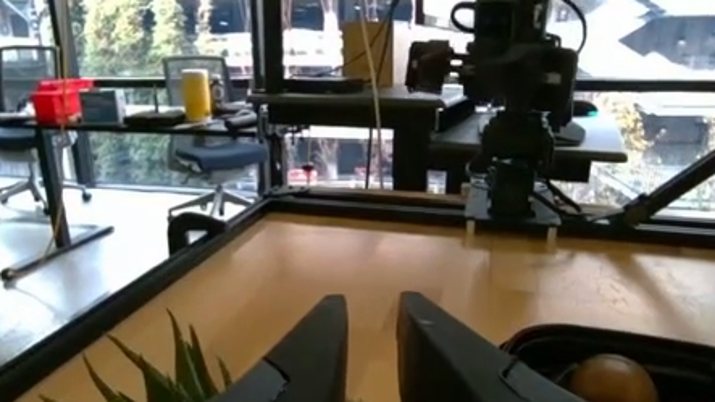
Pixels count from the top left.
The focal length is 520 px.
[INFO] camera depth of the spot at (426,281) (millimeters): 580
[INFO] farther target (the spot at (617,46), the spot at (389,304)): spot at (617,46)
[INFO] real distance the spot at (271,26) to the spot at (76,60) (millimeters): 2679
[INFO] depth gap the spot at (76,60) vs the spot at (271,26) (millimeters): 2082
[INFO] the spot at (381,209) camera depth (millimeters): 797
